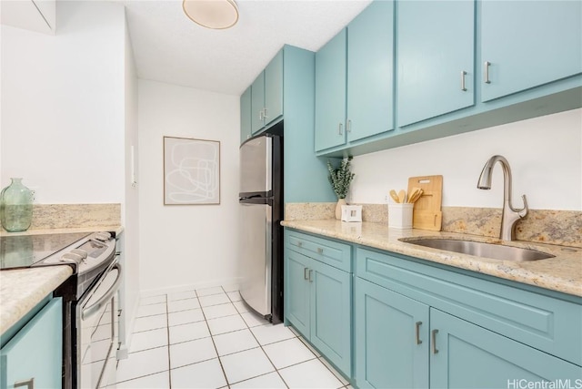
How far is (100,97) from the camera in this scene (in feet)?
5.82

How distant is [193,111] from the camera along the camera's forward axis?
10.4ft

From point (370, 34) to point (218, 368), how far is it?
2.39m

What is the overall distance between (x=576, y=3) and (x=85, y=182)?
2.56 metres

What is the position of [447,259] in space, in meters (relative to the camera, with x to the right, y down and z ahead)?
(0.55, 0.23, 0.94)

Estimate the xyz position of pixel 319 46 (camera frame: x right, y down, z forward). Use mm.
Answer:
(249, -1281, 2305)

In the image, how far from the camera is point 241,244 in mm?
2758

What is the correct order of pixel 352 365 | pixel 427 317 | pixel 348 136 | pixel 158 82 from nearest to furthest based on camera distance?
pixel 427 317 → pixel 352 365 → pixel 348 136 → pixel 158 82

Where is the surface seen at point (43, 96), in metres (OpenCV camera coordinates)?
(-1.58, -0.63, 1.69)

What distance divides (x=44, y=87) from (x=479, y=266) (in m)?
2.51

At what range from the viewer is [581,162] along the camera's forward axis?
3.70 ft

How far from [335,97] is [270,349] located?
6.38ft

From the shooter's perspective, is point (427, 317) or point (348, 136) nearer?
point (427, 317)

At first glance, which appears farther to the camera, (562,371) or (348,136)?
(348,136)

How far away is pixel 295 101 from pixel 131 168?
4.85 feet

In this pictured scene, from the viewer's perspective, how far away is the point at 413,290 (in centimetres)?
111

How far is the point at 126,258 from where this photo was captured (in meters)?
1.95

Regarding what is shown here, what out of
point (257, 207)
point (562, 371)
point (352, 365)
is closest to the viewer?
point (562, 371)

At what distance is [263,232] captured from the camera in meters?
2.32

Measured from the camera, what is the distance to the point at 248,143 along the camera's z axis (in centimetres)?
253

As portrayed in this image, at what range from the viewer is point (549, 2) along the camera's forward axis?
0.97 metres

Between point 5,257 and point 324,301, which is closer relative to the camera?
point 5,257

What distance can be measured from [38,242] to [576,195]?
92.4 inches
